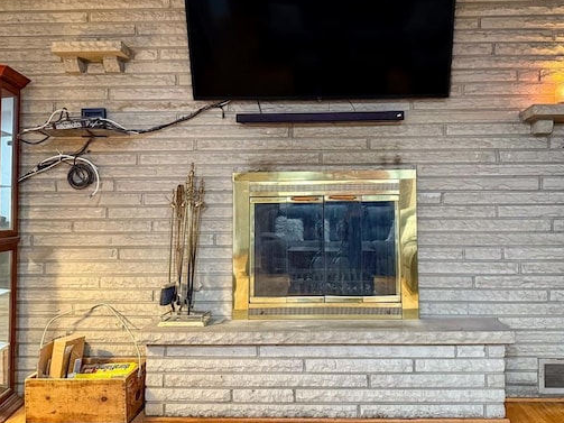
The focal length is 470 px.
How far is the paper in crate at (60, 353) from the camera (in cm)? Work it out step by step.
Opposite edges: (39, 356), (83, 356)
Physical size ≈ 23.1 cm
Size in pixels = 83 − 39 = 44 px
Distance = focal length × physical size / size in pixels = 470 × 23.1 / 44 = 246.8 cm
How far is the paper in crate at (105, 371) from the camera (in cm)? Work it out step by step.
Opposite edges: (74, 372), (137, 370)
Physical size ≈ 32.9 cm
Size in pixels = √((137 − 74)² + (372 − 370)²) = 63 px
Distance = focal length × physical size / size in pixels = 470 × 32.9 / 63 = 245.4 cm
